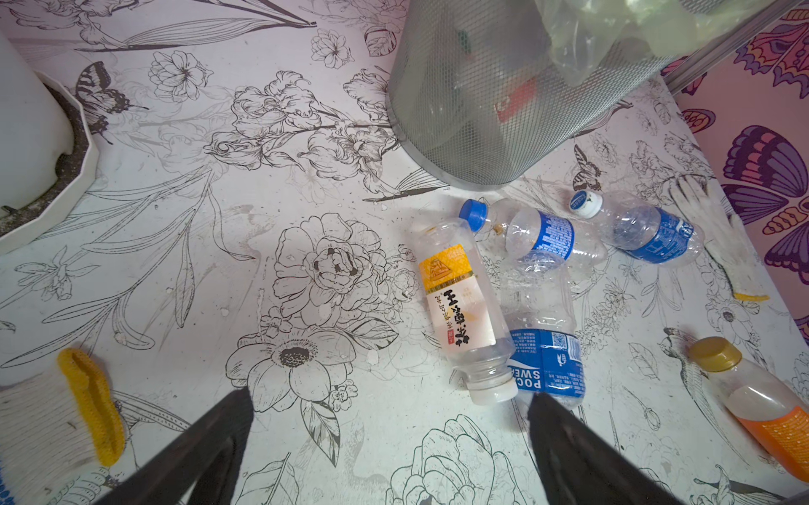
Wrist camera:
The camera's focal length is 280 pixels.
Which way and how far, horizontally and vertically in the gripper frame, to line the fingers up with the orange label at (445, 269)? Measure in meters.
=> right 0.049, then down 0.045
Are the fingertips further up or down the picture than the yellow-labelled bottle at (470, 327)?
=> down
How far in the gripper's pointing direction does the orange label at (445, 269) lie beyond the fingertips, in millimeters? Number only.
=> 160
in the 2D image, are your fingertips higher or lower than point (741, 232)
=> lower
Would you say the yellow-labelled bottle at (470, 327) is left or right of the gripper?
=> right
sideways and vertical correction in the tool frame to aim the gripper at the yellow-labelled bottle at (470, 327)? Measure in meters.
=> right 0.068, then down 0.080
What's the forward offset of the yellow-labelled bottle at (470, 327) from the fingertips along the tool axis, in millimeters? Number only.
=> 127
